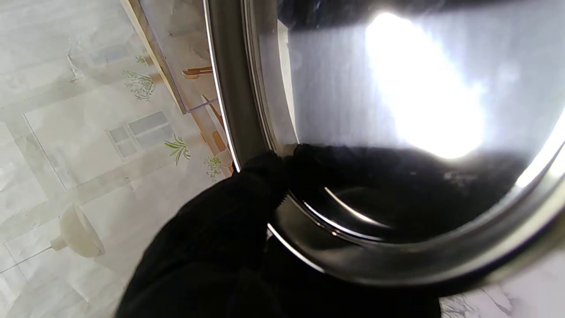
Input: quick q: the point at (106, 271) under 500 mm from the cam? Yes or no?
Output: no
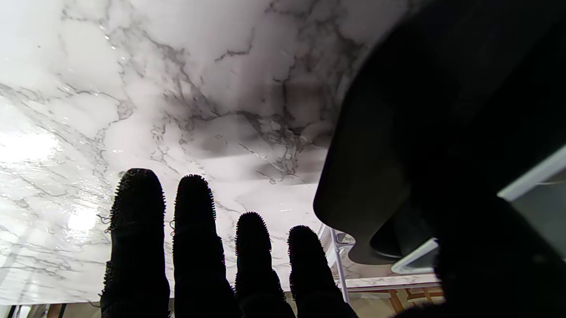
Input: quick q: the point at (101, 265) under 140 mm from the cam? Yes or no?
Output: no
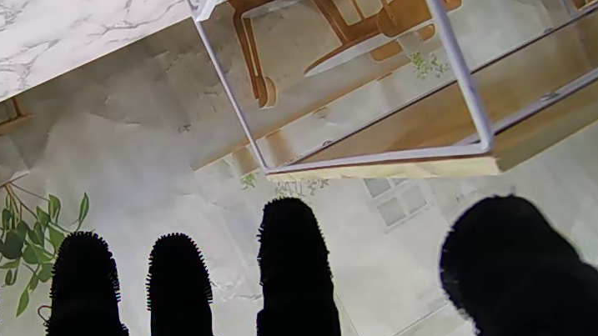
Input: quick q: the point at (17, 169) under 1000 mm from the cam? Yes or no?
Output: yes
